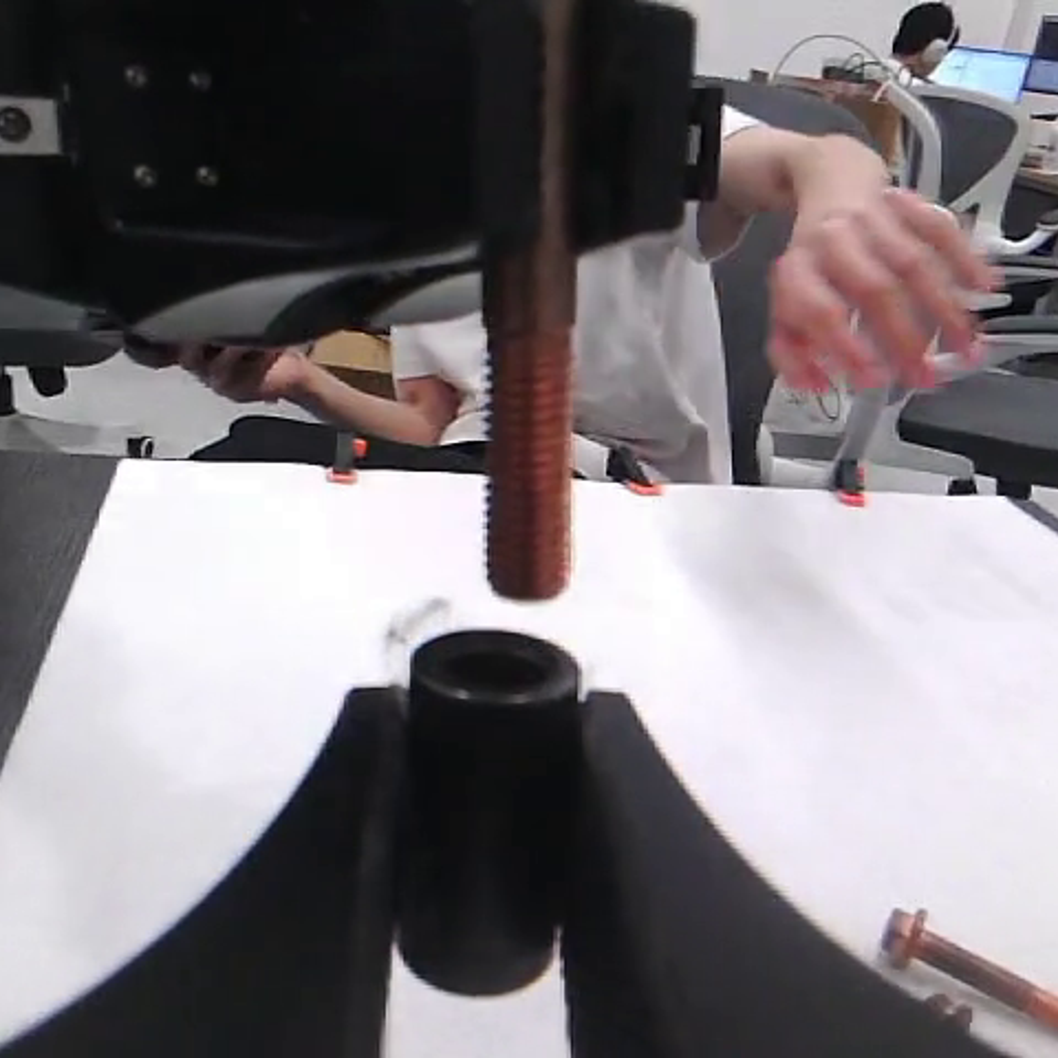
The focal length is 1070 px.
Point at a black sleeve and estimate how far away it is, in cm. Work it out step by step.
Location: (490, 761)
Edge pixels: (476, 997), (502, 632)
Size in pixels = √((502 - 476)² + (997 - 632)²) = 366 px
Actual size ≈ 3.8 cm
Distance = focal length × actual size / size in pixels = 1070 × 3.8 / 366 = 11.1 cm
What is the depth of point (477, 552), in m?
0.57
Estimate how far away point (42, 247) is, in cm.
12.2
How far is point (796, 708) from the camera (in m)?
0.47
